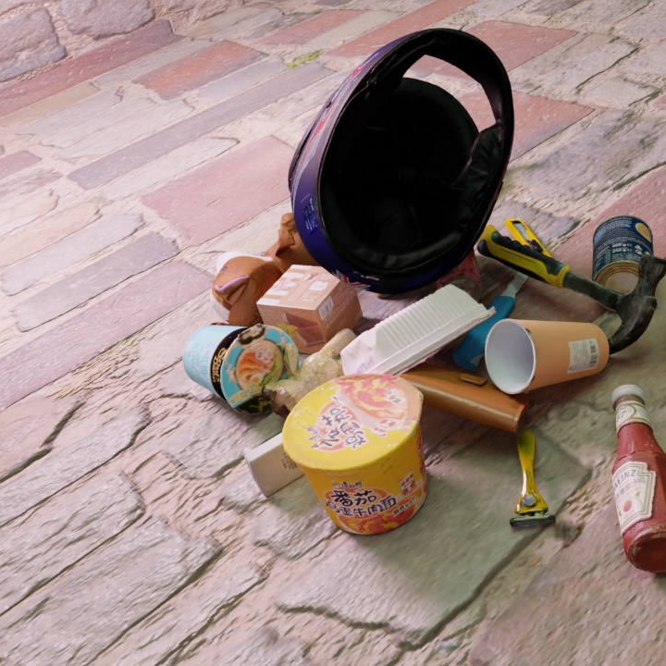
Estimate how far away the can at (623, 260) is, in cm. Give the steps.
Edges: (623, 215), (623, 294)
Real size: about 9.8 cm
Size in pixels = 294 - 215 = 79 px
Focal length: about 850 px
Distance from the camera = focal length * real size / size in pixels = 850 * 9.8 / 79 = 105.4 cm
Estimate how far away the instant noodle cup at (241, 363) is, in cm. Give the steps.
Edges: (182, 360), (300, 360)
Real size: about 14.6 cm
Size in pixels = 300 - 182 = 118 px
Distance from the camera = focal length * real size / size in pixels = 850 * 14.6 / 118 = 105.2 cm
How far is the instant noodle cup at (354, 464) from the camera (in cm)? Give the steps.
Edges: (354, 374), (355, 534)
Real size: about 15.9 cm
Size in pixels = sqrt((355 - 354)^2 + (534 - 374)^2) = 160 px
Distance from the camera = focal length * real size / size in pixels = 850 * 15.9 / 160 = 84.5 cm
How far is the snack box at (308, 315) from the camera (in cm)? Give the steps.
Edges: (285, 272), (353, 328)
Real size: about 11.6 cm
Size in pixels = sqrt((353 - 285)^2 + (328 - 272)^2) = 88 px
Distance from the camera = focal length * real size / size in pixels = 850 * 11.6 / 88 = 112.0 cm
